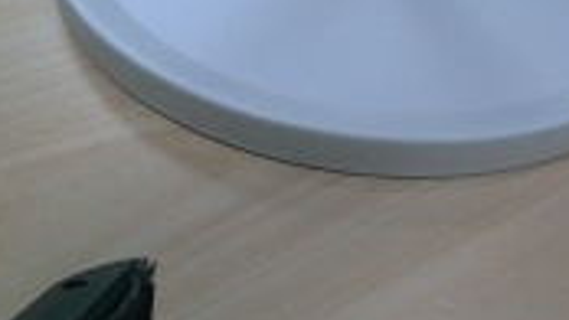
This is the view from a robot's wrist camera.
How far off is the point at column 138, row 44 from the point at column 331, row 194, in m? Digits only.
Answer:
0.065
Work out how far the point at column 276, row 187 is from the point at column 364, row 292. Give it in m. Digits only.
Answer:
0.037
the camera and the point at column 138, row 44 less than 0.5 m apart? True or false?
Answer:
True
